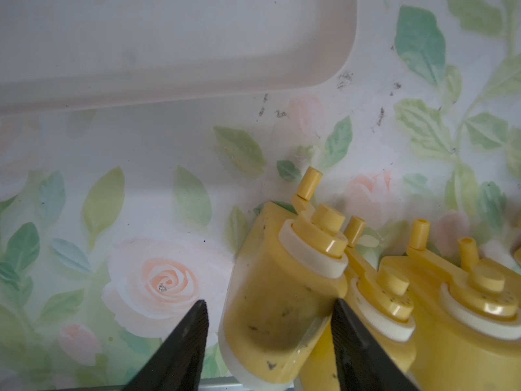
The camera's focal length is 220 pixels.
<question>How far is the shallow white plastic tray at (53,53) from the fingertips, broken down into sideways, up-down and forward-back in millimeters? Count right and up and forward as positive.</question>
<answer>(-141, 98, 102)</answer>
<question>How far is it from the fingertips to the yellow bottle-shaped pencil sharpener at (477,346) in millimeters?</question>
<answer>105</answer>
